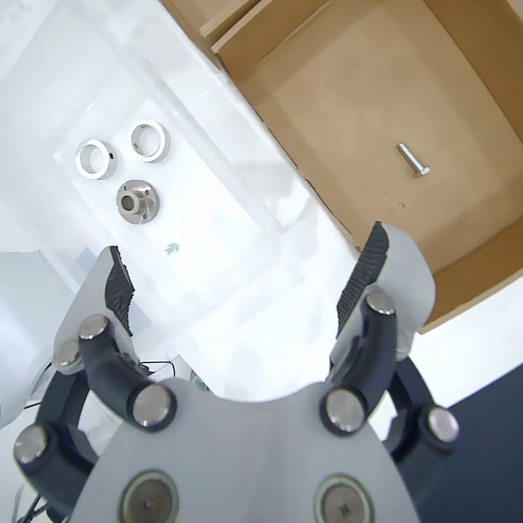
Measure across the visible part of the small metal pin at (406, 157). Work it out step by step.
True size ≈ 4.0 cm
Edges: (396, 147), (424, 174)
Apparent size = sqrt((424 - 396)^2 + (174 - 147)^2) = 39 px
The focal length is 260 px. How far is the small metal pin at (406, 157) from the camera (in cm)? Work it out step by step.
Depth = focal length * true size / apparent size = 260 * 4.0 / 39 = 26.7 cm
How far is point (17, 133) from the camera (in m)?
0.339
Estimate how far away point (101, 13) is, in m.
0.291
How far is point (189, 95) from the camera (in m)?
0.291
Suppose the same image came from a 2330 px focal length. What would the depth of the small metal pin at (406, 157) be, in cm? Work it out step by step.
Depth = focal length * true size / apparent size = 2330 * 4.0 / 39 = 239.0 cm
